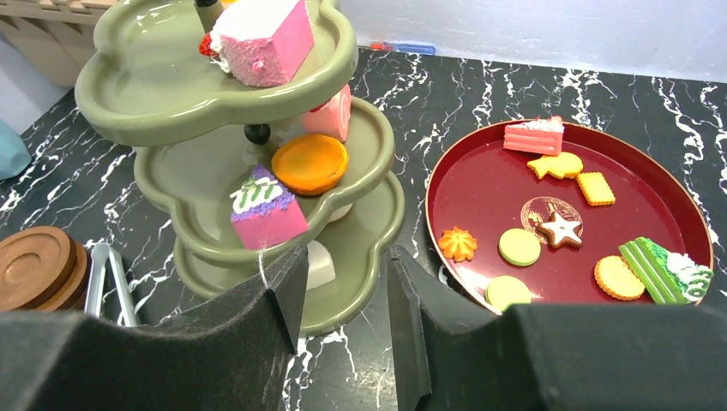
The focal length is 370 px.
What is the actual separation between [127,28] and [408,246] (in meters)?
0.33

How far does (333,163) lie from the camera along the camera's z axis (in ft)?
0.95

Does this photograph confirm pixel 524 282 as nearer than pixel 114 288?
Yes

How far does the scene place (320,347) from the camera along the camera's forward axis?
37.9cm

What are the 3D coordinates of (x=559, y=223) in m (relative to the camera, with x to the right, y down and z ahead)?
(0.224, 0.017, 0.423)

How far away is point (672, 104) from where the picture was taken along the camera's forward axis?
0.54 metres

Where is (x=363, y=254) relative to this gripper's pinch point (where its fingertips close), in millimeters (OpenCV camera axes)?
(7, 34, 275)

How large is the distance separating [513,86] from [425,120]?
161 mm

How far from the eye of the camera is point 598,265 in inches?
15.44

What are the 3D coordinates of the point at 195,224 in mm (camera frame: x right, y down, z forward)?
(-140, 13, 307)

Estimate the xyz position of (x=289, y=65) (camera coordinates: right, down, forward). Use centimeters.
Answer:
(-4.5, -8.7, 22.3)

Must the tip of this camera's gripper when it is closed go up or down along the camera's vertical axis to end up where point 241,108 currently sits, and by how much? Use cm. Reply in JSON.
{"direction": "up", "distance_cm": 7.6}

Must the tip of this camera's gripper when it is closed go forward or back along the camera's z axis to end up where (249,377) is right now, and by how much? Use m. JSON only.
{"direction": "back", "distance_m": 0.075}

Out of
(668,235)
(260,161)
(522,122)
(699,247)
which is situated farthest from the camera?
(522,122)

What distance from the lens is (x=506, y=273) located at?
1.331 feet

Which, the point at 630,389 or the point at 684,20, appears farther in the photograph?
the point at 684,20

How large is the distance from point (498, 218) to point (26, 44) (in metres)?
0.75

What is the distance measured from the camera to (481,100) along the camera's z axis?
0.58 meters

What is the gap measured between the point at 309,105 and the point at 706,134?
22.82 inches

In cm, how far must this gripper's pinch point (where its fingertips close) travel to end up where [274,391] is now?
6.3

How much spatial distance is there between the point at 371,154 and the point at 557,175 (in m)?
0.28

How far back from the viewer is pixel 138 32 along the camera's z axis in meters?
0.28

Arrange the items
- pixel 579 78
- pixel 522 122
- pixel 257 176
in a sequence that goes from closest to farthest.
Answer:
pixel 257 176 < pixel 522 122 < pixel 579 78

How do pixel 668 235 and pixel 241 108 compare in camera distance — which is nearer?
pixel 241 108

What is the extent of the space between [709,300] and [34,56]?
0.98 metres

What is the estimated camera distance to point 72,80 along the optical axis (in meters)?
0.63

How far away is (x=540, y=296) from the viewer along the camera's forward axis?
389mm
